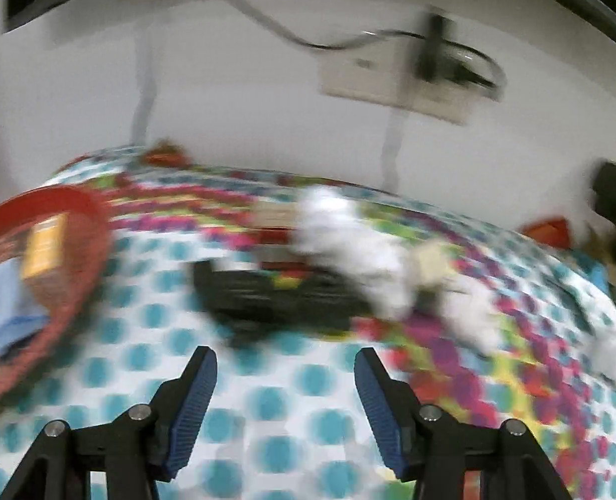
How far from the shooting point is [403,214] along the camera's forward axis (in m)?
0.35

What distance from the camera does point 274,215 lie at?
24.7 cm

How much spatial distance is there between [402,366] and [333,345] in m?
0.05

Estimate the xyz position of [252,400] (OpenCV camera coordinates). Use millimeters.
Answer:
(-33, 93, 171)

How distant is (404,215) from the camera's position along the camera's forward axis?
0.35 meters

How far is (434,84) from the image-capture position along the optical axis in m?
0.28

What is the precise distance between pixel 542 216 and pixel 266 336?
1.299ft

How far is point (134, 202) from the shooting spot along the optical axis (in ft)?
1.08

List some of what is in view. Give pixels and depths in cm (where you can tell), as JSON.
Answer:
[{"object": "wall socket", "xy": [409, 81], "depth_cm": 28.6}, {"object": "dotted tablecloth", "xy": [290, 405], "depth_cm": 17.2}, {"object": "tray", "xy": [80, 275]}]

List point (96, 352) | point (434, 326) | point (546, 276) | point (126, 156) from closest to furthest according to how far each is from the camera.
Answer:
point (96, 352), point (434, 326), point (546, 276), point (126, 156)

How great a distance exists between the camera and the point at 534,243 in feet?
1.12

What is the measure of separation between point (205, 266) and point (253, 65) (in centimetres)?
26.3

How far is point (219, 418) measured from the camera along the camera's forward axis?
0.16 m

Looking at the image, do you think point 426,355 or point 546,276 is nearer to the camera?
point 426,355

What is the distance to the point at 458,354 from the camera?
0.21 meters

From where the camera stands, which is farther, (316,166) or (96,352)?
(316,166)

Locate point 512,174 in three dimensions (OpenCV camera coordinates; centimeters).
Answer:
(26.0, -10.0, 31.7)

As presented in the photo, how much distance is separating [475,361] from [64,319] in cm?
30.1
